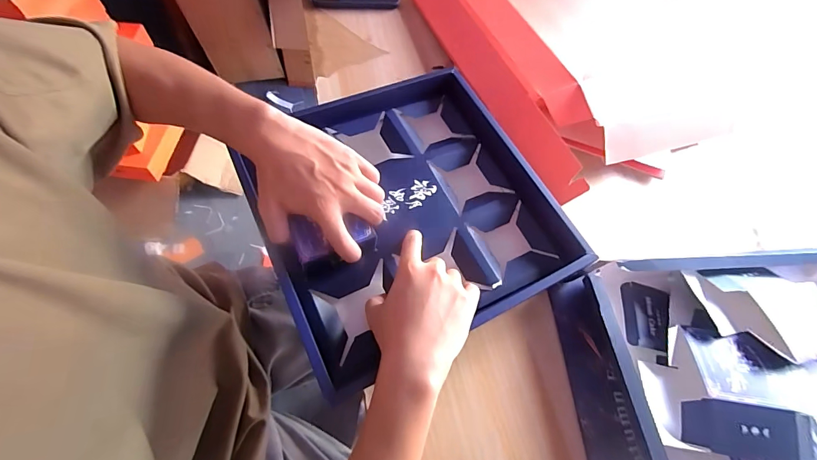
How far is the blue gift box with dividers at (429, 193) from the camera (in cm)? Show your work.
Edges: (299, 336), (555, 199)
Physical span ~ 35.5 cm
Span in the image = sqrt((555 - 299)**2 + (336 - 199)**2) = 290 px
Focal length ~ 380 px
Depth = focal length * physical span / span in the image = 380 * 35.5 / 290 = 46.5 cm
